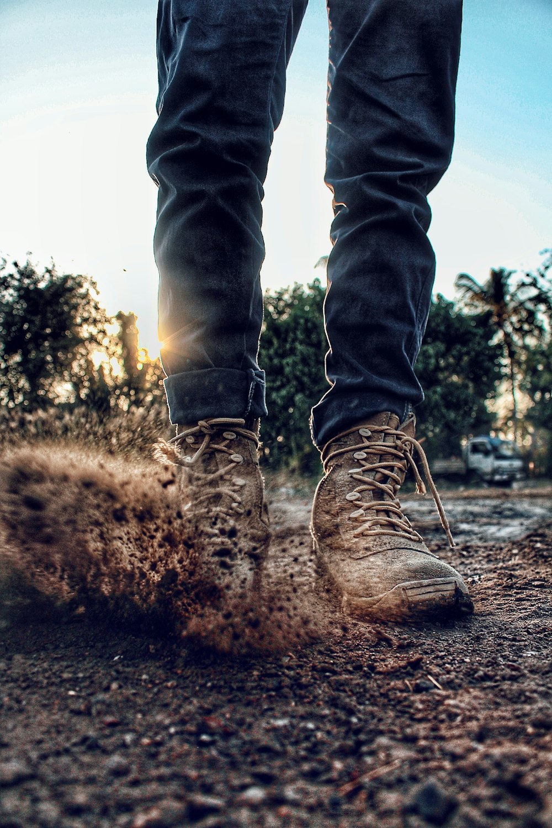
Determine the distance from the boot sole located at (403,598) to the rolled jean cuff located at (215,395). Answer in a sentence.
I'd say 343 mm.
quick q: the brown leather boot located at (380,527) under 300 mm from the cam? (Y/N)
N
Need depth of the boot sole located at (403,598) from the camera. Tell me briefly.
Depth: 723 mm.
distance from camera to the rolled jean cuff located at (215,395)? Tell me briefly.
Depth: 838 mm.
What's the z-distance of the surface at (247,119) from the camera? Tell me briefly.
Estimated at 847 mm.
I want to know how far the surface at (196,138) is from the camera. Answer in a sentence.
I'd estimate 832 mm.
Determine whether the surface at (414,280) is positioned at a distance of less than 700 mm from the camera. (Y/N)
N
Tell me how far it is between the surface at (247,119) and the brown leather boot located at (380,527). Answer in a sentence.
They're about 565 mm apart.
